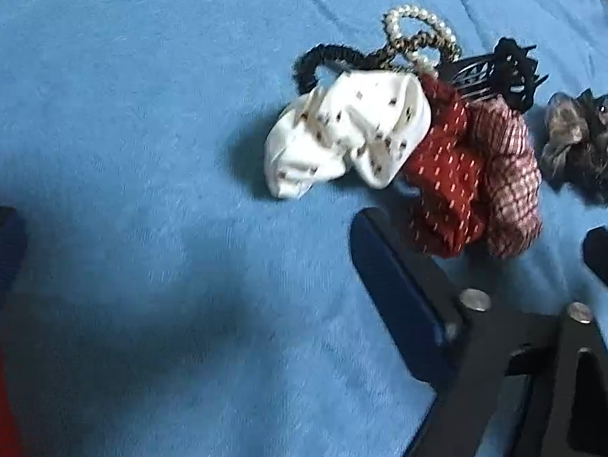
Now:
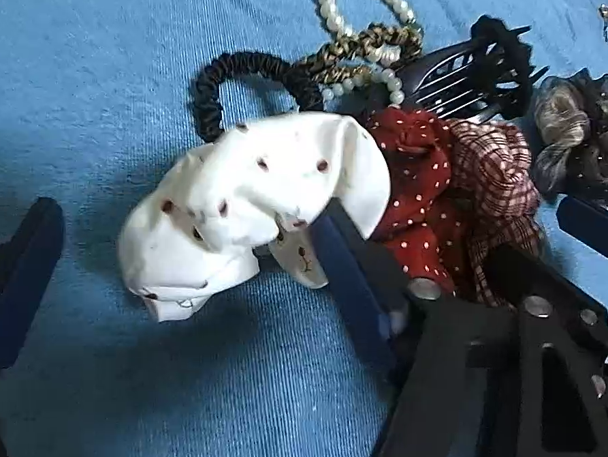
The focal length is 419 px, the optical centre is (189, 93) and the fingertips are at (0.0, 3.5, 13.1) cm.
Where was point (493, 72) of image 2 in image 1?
[508, 80]
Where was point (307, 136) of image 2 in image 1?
[384, 84]
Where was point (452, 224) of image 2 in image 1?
[471, 164]
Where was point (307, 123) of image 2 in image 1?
[384, 77]
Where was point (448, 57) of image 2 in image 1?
[474, 63]
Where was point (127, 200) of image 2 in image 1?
[258, 124]
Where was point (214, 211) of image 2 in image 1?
[332, 118]
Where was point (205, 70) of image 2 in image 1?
[306, 55]
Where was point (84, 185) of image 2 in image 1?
[224, 114]
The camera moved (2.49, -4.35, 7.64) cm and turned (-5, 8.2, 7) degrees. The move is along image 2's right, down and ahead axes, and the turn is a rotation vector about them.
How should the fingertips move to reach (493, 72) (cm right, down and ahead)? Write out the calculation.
Same point in image 1: (508, 80)
Lens distortion: too large to triangulate
Estimated depth ≈ 16.2 cm
Right of the camera ≈ 14.7 cm
Down from the camera ≈ -1.0 cm
From the fingertips = (right, down, depth) - fingertips = (14.7, -1.0, 16.2) - (0.0, 3.5, 13.1) = (14.7, -4.5, 3.1) cm
Between the fingers? no
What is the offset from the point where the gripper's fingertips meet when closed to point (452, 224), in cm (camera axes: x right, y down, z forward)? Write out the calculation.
Same point in image 1: (471, 164)
Lens distortion: too large to triangulate
Estimated depth ≈ 12.0 cm
Right of the camera ≈ 9.2 cm
Down from the camera ≈ 4.6 cm
From the fingertips = (right, down, depth) - fingertips = (9.2, 4.6, 12.0) - (0.0, 3.5, 13.1) = (9.2, 1.1, -1.1) cm
Between the fingers? no
